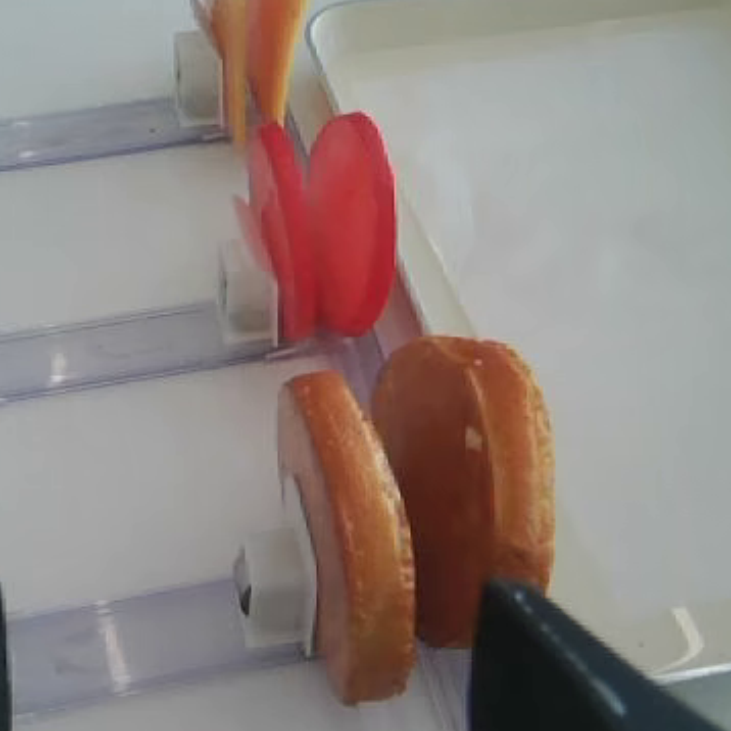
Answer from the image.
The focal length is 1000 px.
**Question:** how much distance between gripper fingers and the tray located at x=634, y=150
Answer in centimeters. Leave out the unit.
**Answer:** 42.4

